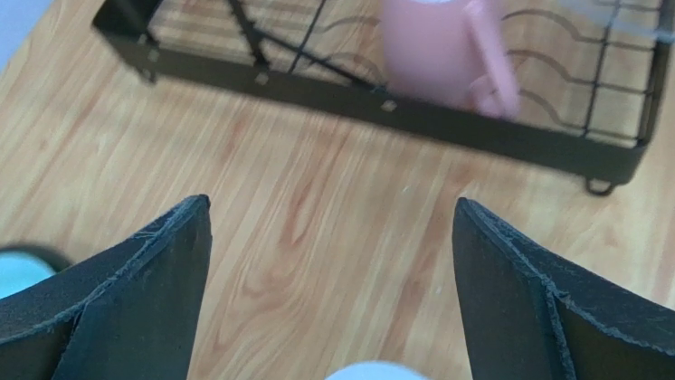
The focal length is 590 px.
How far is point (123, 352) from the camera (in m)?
0.09
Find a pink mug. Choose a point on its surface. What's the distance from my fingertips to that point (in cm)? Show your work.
Where the fingertips would meet: pixel (331, 218), depth ≈ 14.9 cm
Pink mug: pixel (447, 15), depth ≈ 33.1 cm
Forward = object depth - fingertip depth = 33.1 - 14.9 = 18.2 cm
Right of the fingertips ≈ 6.5 cm
Down from the fingertips ≈ -9.1 cm
Total distance = √(forward² + right² + down²) = √(18.2² + 6.5² + (-9.1)²) = 21.4 cm
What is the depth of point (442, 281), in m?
0.38
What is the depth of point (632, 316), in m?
0.08
